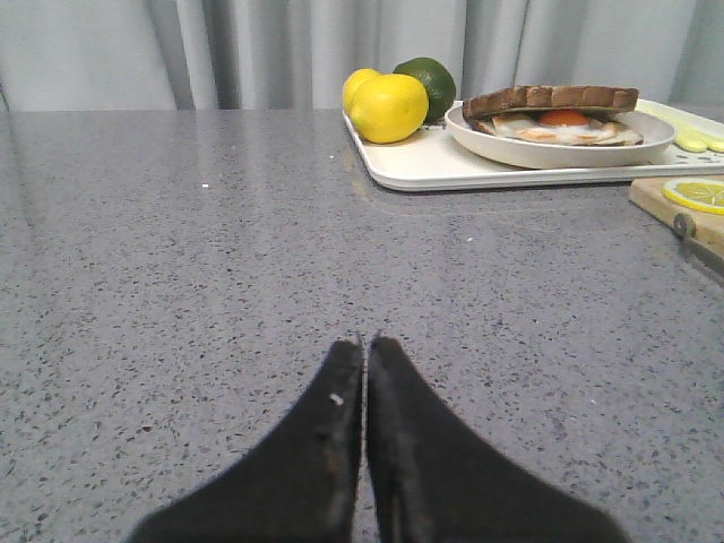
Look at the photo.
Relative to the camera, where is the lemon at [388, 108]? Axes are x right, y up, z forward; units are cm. [2.3, 12.6, 50.5]
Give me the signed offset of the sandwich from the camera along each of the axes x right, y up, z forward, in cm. [15.8, 11.9, 50.1]
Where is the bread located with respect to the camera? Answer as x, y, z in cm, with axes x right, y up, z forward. [13.3, 12.5, 46.6]
